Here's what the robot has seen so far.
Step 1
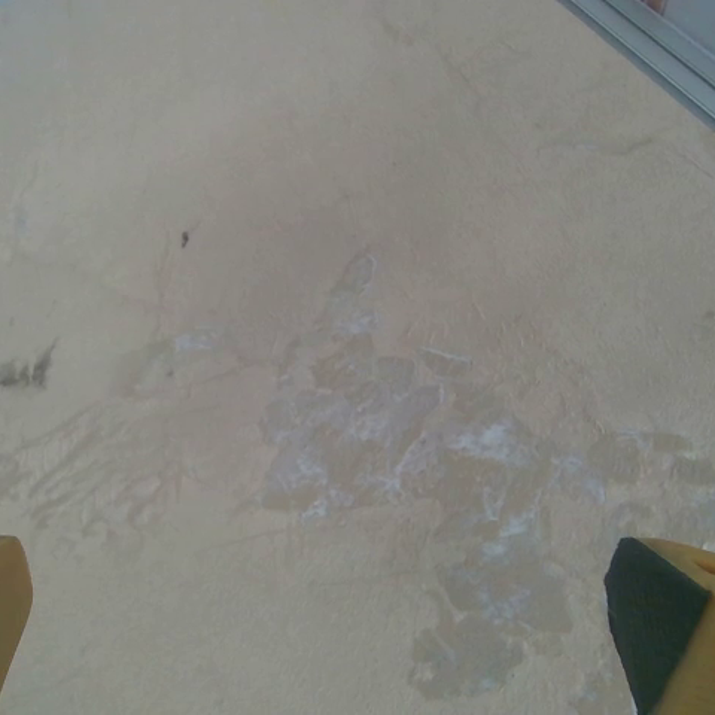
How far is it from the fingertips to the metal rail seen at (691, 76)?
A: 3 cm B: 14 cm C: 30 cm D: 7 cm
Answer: C: 30 cm
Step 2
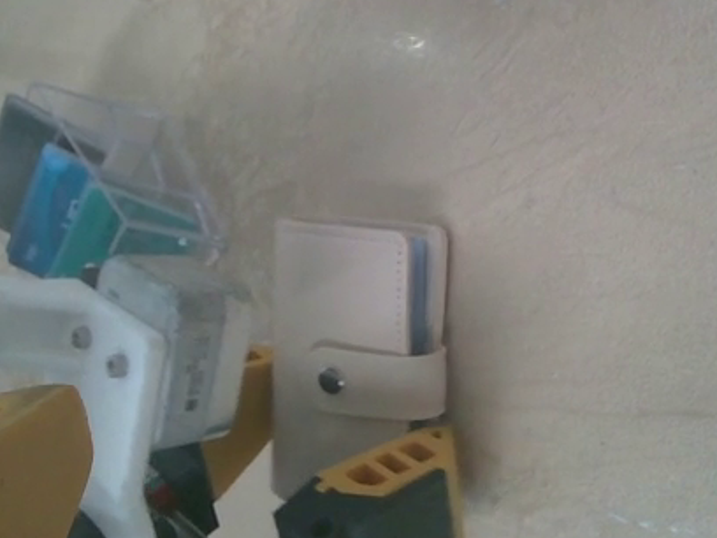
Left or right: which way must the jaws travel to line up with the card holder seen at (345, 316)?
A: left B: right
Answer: A: left
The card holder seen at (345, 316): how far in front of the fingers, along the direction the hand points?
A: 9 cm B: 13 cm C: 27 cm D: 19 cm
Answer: B: 13 cm
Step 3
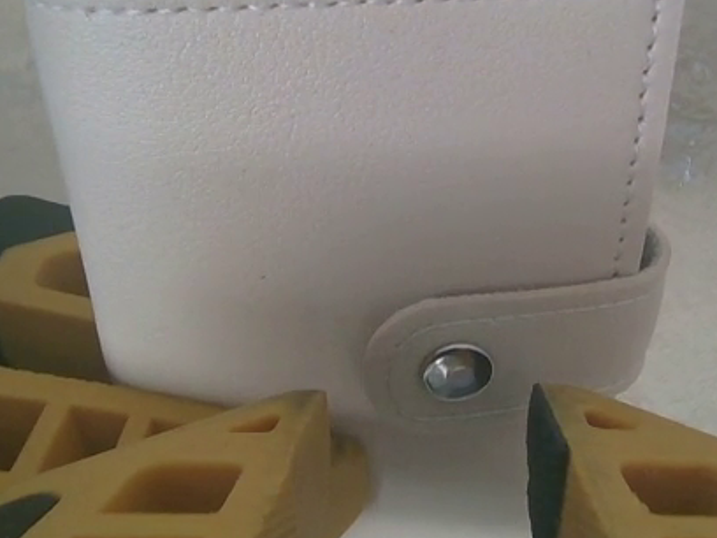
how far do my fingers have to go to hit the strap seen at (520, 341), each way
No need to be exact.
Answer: 1 cm right / 1 cm up / 0 cm forward
